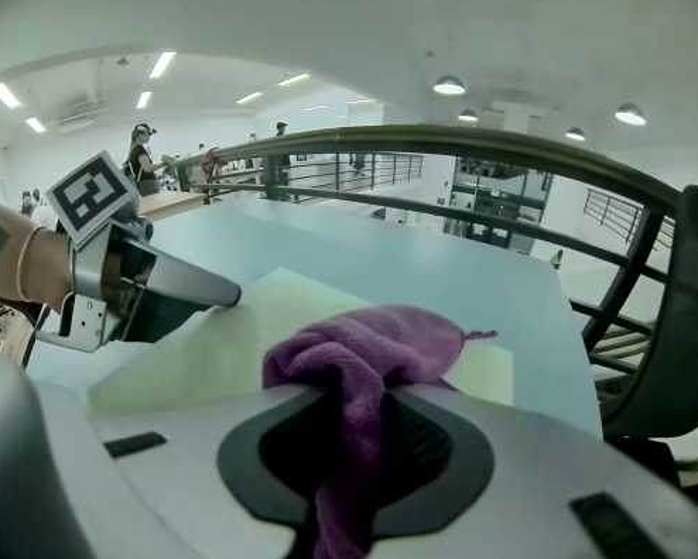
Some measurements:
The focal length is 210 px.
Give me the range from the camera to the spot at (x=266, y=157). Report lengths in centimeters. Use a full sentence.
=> The spot at (x=266, y=157) appears at a camera distance of 88.8 cm.
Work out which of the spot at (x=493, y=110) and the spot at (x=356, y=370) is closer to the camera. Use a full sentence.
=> Comparing the spot at (x=493, y=110) with the spot at (x=356, y=370), the nearer to the camera is the spot at (x=356, y=370).
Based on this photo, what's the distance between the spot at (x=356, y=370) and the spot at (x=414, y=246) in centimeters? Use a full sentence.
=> Going straight from the spot at (x=356, y=370) to the spot at (x=414, y=246) covers 38.4 cm.
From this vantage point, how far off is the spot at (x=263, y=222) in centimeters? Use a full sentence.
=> Looking through the camera, the spot at (x=263, y=222) is about 58.4 cm away.
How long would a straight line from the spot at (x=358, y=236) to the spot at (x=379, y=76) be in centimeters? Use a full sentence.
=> The distance separating the spot at (x=358, y=236) and the spot at (x=379, y=76) is roughly 436.2 cm.
